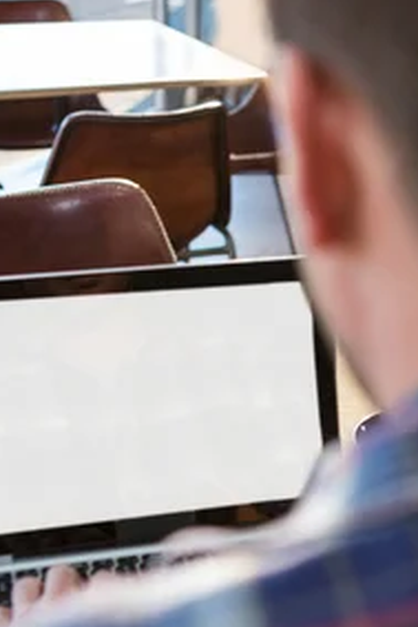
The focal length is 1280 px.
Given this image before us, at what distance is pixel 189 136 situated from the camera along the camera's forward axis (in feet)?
11.4

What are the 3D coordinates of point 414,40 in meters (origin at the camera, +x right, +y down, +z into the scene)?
(0.07, -0.10, 0.46)

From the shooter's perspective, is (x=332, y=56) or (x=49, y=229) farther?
(x=49, y=229)

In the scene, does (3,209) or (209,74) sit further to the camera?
(209,74)

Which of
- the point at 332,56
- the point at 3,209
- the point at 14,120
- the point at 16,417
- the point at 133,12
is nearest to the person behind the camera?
the point at 332,56

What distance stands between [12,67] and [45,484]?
305cm

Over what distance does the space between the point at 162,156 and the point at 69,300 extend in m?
2.15

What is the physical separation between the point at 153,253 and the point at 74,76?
6.67ft

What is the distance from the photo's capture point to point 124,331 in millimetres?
1343

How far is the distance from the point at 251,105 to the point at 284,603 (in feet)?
14.2

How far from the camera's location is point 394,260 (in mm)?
500

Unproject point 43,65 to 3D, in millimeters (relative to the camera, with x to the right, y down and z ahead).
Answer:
(-527, -789, 4189)

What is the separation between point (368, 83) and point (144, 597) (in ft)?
0.68

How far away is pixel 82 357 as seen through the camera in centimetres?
133

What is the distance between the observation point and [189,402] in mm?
1327

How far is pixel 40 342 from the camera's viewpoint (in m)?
1.32

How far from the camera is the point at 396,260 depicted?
1.64 feet

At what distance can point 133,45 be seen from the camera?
464 centimetres

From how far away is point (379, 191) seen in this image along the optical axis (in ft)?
1.63

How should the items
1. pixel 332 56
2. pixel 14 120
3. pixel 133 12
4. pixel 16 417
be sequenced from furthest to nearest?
pixel 133 12 → pixel 14 120 → pixel 16 417 → pixel 332 56

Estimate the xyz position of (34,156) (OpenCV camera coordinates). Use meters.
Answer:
(-0.82, -0.73, 6.13)

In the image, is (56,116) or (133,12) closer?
(56,116)

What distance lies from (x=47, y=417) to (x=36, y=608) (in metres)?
0.23
